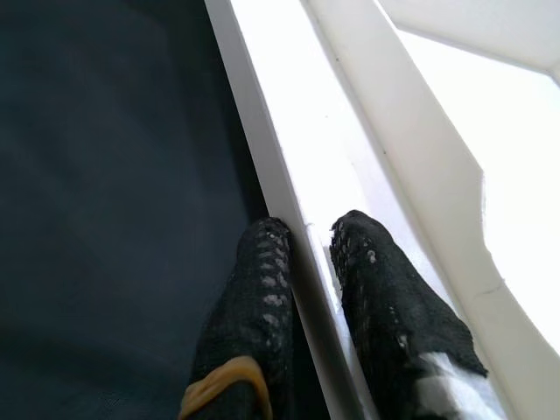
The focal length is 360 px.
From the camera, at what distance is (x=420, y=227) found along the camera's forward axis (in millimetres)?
140

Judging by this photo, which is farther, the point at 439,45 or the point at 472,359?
the point at 439,45

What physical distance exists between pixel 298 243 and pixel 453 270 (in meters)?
0.064

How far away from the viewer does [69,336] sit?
9.9cm

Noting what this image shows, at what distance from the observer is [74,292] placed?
10.5 centimetres

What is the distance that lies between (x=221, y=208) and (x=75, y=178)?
5.2 cm

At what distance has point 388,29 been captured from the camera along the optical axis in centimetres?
15.2

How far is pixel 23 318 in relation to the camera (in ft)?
0.321

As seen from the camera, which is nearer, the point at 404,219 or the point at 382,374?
the point at 382,374

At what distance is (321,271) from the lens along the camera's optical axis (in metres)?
0.087

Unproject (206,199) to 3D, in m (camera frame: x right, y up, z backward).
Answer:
(-0.028, 0.001, -0.136)

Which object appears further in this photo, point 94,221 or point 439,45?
point 439,45

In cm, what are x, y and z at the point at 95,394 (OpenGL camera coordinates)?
(-4.9, -5.1, -9.4)

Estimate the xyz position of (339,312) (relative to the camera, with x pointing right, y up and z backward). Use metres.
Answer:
(0.014, -0.026, -0.083)

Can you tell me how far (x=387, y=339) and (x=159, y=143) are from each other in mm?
116

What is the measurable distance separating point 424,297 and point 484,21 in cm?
26.2

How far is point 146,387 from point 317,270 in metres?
0.058

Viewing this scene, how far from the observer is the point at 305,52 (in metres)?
0.167

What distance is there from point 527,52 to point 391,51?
20.1 centimetres

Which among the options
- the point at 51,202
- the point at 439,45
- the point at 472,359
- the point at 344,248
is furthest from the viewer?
the point at 439,45

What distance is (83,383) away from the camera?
9.5cm

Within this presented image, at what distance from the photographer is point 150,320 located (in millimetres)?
107

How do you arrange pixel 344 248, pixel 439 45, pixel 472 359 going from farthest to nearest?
pixel 439 45 > pixel 344 248 > pixel 472 359
